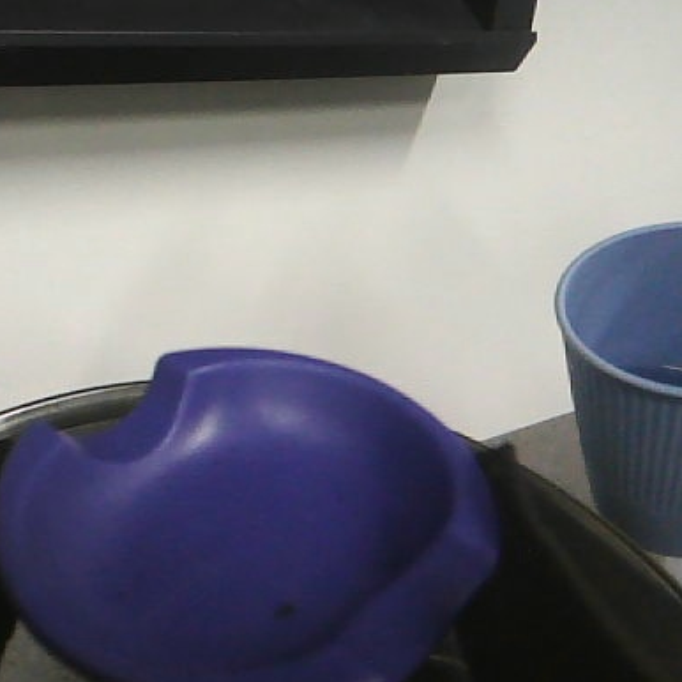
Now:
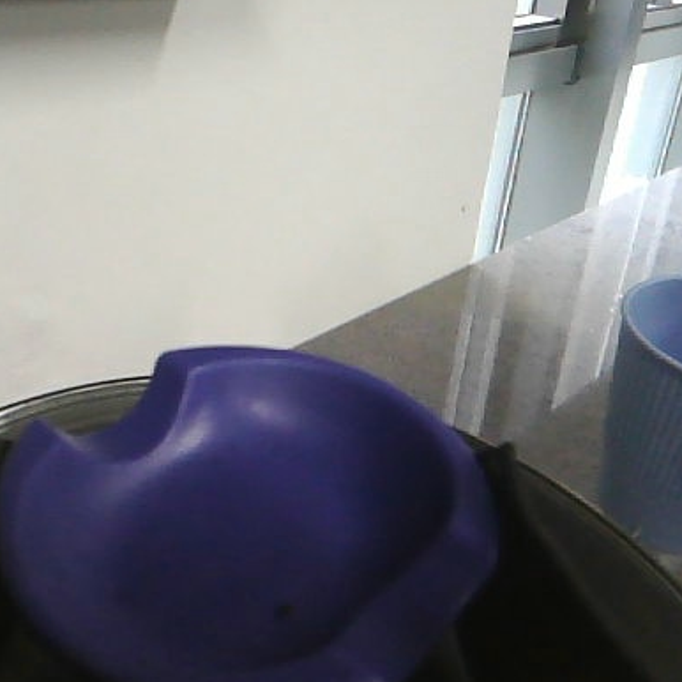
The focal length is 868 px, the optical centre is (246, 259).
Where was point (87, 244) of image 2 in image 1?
[338, 310]
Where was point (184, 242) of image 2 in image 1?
[419, 316]
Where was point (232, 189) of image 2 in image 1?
[464, 272]
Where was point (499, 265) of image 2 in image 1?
out of view
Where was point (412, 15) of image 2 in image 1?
[644, 121]
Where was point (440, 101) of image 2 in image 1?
[672, 202]
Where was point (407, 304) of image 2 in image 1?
hidden
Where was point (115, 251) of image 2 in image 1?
[360, 318]
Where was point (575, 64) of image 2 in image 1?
out of view
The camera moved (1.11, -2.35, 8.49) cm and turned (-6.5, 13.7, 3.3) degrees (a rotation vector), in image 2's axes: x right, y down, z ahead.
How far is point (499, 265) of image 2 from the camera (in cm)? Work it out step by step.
Same point in image 1: out of view, so can't triangulate
Estimated depth ≈ 81.1 cm
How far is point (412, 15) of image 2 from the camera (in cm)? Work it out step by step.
Same point in image 1: (644, 121)
Lens distortion: small
Without the rotation = (644, 121) rotated by (6.5, -13.7, -3.3) degrees = (410, 16)
Parallax in x = 410 - 412 = -2 px, too small to triangulate
Estimated depth ≈ 63.0 cm
